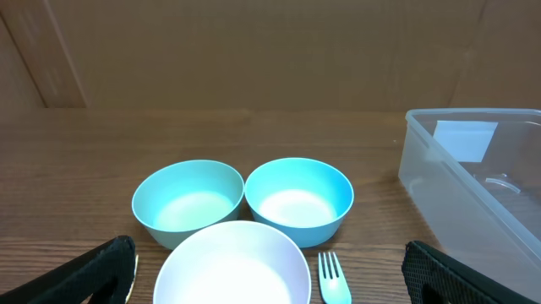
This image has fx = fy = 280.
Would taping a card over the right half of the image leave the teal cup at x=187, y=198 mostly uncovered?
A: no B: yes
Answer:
B: yes
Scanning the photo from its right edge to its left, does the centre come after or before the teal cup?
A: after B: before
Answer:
B: before
